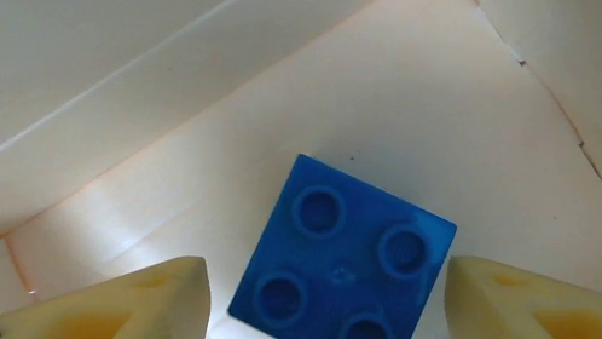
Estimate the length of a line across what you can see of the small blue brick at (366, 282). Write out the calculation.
Real size ≈ 3.1 cm
Opposite edges: (261, 235), (423, 309)
Size in the image = √((423 − 261)² + (309 − 235)²) = 178 px
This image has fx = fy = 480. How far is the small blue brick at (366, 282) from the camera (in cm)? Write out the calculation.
Distance = focal length × real size ÷ size in the image = 480 × 3.1 ÷ 178 = 8.4 cm
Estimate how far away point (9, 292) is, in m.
0.122
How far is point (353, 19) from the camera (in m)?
0.130
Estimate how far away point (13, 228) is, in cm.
12.7
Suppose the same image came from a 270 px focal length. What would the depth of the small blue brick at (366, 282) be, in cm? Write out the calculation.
Distance = focal length × real size ÷ size in the image = 270 × 3.1 ÷ 178 = 4.7 cm
